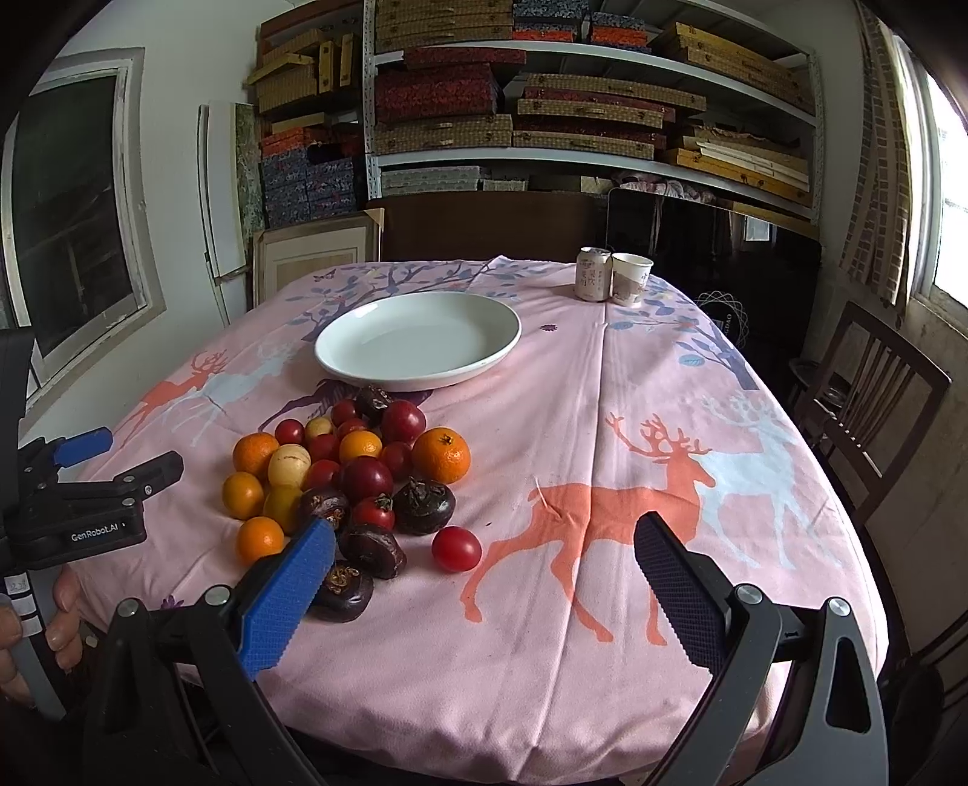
Two claims: the red tomato at (455, 549) is to the left of the paper cup, or the red tomato at (455, 549) is to the right of the paper cup, from the camera's view. Which direction appears in the true claim: right or left? Left.
With the camera turned upside down around its lens axis, which side of the paper cup would the red tomato at (455, 549) be on, right or left? Right.
Assuming the paper cup and the red tomato at (455, 549) were identical in real size, which would cover fewer pixels, the red tomato at (455, 549) or the paper cup? The paper cup.
